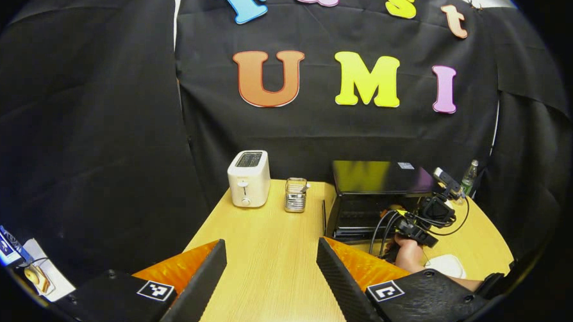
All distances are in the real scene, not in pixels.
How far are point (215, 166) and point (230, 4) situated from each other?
916 mm

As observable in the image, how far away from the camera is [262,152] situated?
2.628 feet

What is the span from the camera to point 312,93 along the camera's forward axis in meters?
0.859

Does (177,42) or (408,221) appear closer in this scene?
(408,221)

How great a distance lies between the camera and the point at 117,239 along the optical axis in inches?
19.72

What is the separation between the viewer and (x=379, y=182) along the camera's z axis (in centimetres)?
50.1

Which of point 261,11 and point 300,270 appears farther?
point 261,11

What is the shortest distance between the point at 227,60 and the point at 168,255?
1.062 metres

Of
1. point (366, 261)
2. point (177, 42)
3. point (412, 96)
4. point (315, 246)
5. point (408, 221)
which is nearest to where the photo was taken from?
point (366, 261)

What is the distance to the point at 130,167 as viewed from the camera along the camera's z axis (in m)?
0.583

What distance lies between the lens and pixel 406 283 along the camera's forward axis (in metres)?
0.067

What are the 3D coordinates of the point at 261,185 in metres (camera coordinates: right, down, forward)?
(-0.083, 0.093, 0.664)

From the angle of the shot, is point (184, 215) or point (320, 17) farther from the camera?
point (184, 215)

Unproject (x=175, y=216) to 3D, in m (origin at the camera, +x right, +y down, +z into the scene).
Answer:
(-0.507, 0.294, 0.817)

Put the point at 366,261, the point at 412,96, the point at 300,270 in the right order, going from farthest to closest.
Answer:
the point at 412,96, the point at 300,270, the point at 366,261

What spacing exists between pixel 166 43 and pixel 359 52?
84.5cm

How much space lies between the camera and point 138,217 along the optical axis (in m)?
0.615

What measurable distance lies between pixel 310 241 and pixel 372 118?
0.686 metres

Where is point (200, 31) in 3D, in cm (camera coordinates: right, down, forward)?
(-38.0, -66.7, 68.7)

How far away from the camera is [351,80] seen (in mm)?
832

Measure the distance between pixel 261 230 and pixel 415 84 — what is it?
3.290ft

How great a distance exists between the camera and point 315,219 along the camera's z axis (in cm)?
63.3

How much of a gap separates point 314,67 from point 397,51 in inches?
17.21
